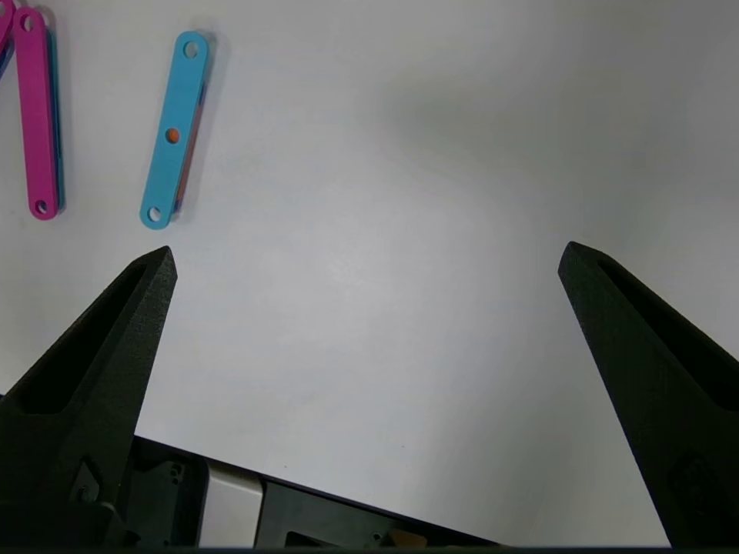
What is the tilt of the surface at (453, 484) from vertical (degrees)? 90
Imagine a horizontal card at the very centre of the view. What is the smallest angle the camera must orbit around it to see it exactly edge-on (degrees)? 75
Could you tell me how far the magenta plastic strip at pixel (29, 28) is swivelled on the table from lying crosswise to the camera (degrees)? 85
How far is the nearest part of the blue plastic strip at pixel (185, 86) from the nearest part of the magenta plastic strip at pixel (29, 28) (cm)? 6.0
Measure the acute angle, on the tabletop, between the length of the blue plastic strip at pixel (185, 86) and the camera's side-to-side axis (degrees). 71
